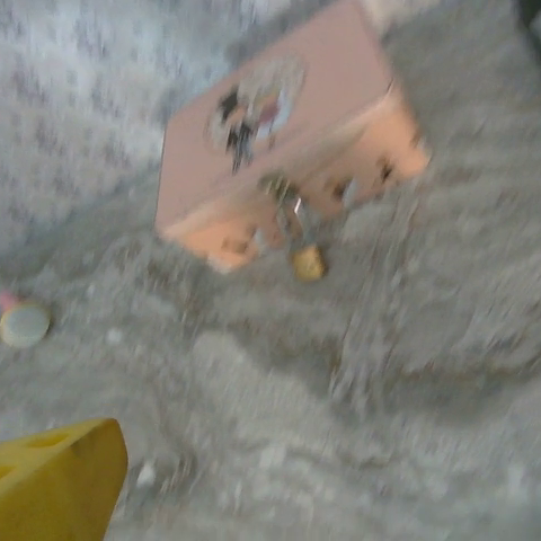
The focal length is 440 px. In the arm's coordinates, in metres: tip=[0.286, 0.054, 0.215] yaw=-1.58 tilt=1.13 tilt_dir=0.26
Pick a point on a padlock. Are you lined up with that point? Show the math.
Padlock: pixel (309, 263)
Where the gripper would land if it went straight down: (516, 515)
Offset right in the picture ~ -0.124 m
Offset up in the picture ~ 0.193 m
Picture right, in the arm's axes = (cos(yaw), sin(yaw)) = (cos(-1.58), sin(-1.58)) = (-0.009, -1.000)
Picture up, in the arm's axes = (-sin(yaw), cos(yaw)) = (1.000, -0.009)
Move = offset right * picture right + offset up * picture up = -0.124 * (-0.009, -1.000) + 0.193 * (1.000, -0.009) = (0.194, 0.122) m
Target = tip + move = (0.286, 0.054) + (0.194, 0.122) = (0.480, 0.176) m
Distance to move = sqrt(0.194**2 + 0.122**2) = 0.229 m
Lined up (within 0.02 m)? 0.229 >= 0.02, so no
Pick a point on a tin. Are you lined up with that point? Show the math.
Tin: pixel (280, 148)
Where the gripper would land if it went straight down: (516, 515)
Offset right in the picture ~ -0.098 m
Offset up in the picture ~ 0.236 m
Picture right, in the arm's axes = (cos(yaw), sin(yaw)) = (cos(-1.58), sin(-1.58)) = (-0.009, -1.000)
Picture up, in the arm's axes = (-sin(yaw), cos(yaw)) = (1.000, -0.009)
Move = offset right * picture right + offset up * picture up = -0.098 * (-0.009, -1.000) + 0.236 * (1.000, -0.009) = (0.237, 0.096) m
Target = tip + move = (0.286, 0.054) + (0.237, 0.096) = (0.523, 0.150) m
Distance to move = sqrt(0.237**2 + 0.096**2) = 0.256 m
Lined up (within 0.02 m)? 0.256 >= 0.02, so no
